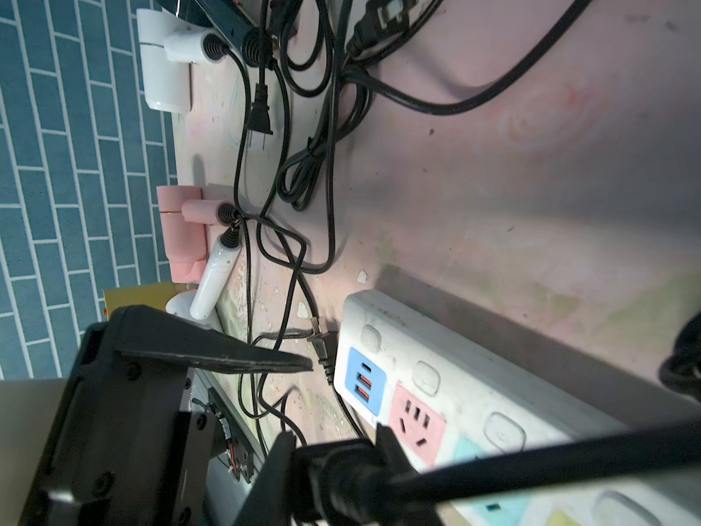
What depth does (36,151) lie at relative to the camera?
19.53 inches

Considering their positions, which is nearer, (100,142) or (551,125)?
(551,125)

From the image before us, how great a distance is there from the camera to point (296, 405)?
13.24 inches

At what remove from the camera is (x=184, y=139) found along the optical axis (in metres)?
0.53

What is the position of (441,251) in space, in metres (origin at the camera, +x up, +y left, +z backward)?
(0.006, -0.054, -0.184)

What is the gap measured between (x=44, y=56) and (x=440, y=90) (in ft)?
2.34

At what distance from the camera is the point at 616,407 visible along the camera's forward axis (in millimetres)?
133

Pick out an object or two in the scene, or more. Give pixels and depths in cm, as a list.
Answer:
- black plug (331, 482): 6.8 cm

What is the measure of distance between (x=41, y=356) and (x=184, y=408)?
2.303 feet

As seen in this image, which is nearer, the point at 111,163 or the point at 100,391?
the point at 100,391

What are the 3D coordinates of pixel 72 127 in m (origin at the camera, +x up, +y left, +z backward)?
(0.240, 0.529, -0.525)

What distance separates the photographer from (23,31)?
1.520ft

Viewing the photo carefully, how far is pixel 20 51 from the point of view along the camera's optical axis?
46.5 cm

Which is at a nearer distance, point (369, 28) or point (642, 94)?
point (642, 94)

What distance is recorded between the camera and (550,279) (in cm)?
14.5

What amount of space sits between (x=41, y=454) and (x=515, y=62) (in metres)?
0.25

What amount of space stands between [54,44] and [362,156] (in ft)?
2.18

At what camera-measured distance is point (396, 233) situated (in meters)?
0.21
